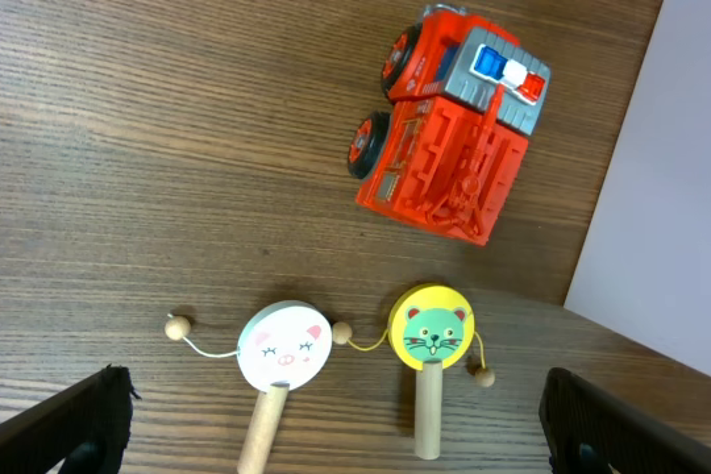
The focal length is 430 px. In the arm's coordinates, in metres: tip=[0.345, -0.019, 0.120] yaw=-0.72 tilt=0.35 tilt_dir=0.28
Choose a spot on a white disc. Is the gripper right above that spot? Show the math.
White disc: at (287, 335)
Where the gripper would land: (289, 261)
Offset right in the image ~ -0.002 m
Offset up in the image ~ -0.034 m
Image right, in the arm's axes = (cos(yaw), sin(yaw)) = (cos(-0.72), sin(-0.72)) = (0.752, -0.659)
Image up, in the arm's axes = (-sin(yaw), cos(yaw)) = (0.659, 0.752)
Move = offset right * image right + offset up * image up = -0.002 * (0.752, -0.659) + (-0.034) * (0.659, 0.752) = (-0.024, -0.024) m
Target = tip + move = (0.345, -0.019) + (-0.024, -0.024) = (0.321, -0.043) m
Length of the move = sqrt((-0.024)**2 + (-0.024)**2) = 0.034 m
Lined up (within 0.02 m)? 0.034 >= 0.02, so no
